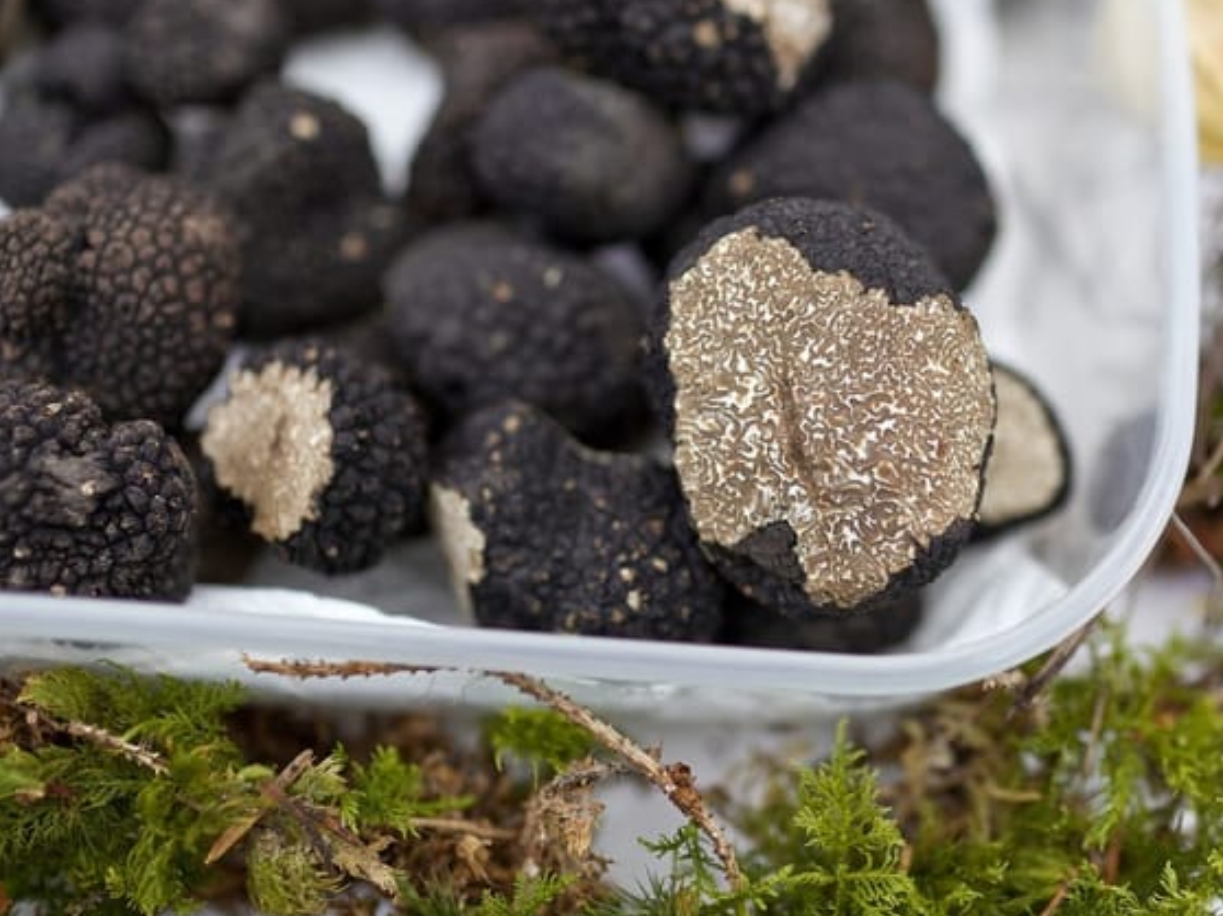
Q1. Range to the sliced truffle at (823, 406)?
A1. 25.1 centimeters

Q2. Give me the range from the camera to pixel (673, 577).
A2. 26.6 centimeters

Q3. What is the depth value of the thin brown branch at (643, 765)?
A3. 24.9 centimeters

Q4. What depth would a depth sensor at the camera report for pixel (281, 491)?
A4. 26.8 centimeters

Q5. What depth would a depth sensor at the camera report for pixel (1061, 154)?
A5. 32.0 centimeters

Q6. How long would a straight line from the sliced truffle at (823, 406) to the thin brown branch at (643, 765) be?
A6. 4.9 centimeters

